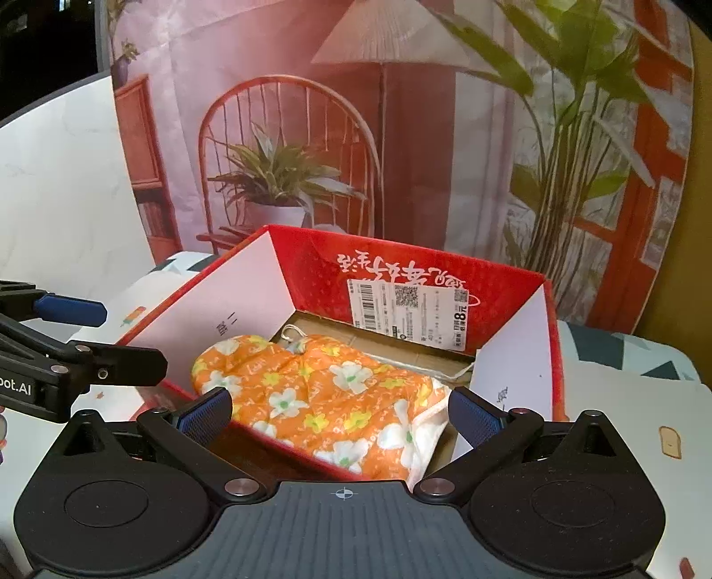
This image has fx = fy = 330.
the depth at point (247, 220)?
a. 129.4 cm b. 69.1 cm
b.
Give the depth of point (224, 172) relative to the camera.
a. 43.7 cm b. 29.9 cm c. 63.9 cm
c.
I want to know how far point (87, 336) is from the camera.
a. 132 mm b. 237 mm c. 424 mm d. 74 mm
c.
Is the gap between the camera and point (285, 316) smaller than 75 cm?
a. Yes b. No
a.
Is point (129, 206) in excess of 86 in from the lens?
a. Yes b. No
b.
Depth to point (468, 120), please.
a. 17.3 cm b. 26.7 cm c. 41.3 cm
c.
